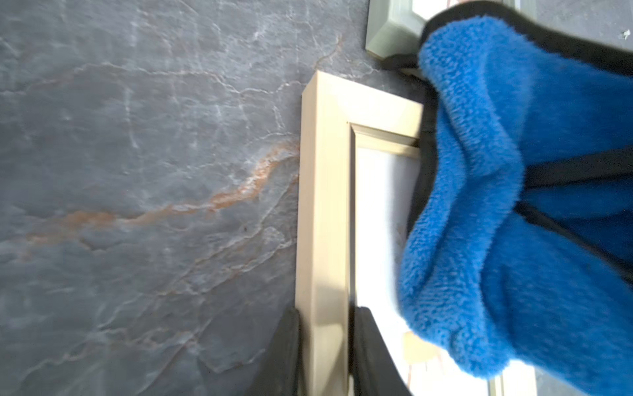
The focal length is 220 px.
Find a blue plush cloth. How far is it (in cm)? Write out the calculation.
Position in the image: (504, 293)
Edge pixels: (515, 33), (515, 358)
Size in the image = 358 - 33 = 325 px
Real size: about 12.5 cm
Distance = focal length * real size / size in the image = 220 * 12.5 / 325 = 8.5 cm
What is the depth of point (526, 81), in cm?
9.6
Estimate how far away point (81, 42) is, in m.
0.079
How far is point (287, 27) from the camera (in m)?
0.112
